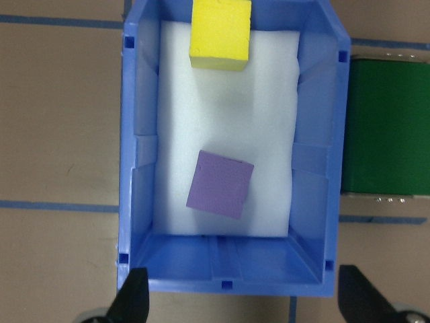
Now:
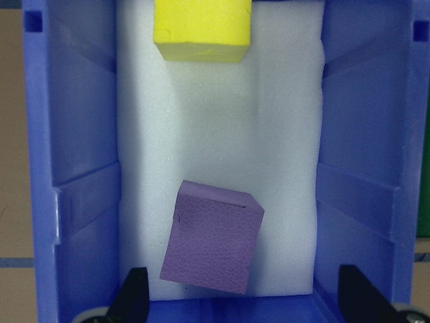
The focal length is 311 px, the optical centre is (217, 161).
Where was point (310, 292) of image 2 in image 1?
[286, 236]
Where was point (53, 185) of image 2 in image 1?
[134, 134]
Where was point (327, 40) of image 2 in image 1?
[301, 58]
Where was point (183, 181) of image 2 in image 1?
[200, 150]
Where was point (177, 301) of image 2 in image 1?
[192, 236]
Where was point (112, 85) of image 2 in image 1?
[156, 82]
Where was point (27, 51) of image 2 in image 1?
[124, 59]
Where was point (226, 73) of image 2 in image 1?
[233, 78]
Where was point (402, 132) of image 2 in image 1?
[334, 114]
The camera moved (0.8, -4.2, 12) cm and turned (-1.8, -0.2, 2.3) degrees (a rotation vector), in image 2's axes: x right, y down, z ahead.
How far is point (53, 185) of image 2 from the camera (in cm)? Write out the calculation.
In image 1: (134, 134)
Lens distortion: small
Corrected for the turn = (134, 134) rotated by (1.8, 0.2, -2.3) degrees = (134, 128)
Shift in x = 134 − 53 = 81 px
Pixels from centre = 134 − 217 = -83 px
Depth = (focal length × move right − pixels from centre × move ahead) / shift = (311 × 0.8 − (-83) × 12) / 81 = (248.8 − (-996)) / 81 = 1244.8 / 81 = 15.4 cm
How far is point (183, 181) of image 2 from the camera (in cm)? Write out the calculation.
In image 1: (200, 150)
Lens distortion: small
Corrected for the turn = (200, 150) rotated by (1.8, 0.2, -2.3) degrees = (200, 141)
Shift in y = 141 − 181 = -40 px
Pixels from centre = 141 − 161 = -20 px
Depth = (focal length × move down − pixels from centre × move ahead) / shift = (311 × (-4.2) − (-20) × 12) / (-40) = (-1306.2 − (-240)) / (-40) = -1066.2 / (-40) = 26.7 cm
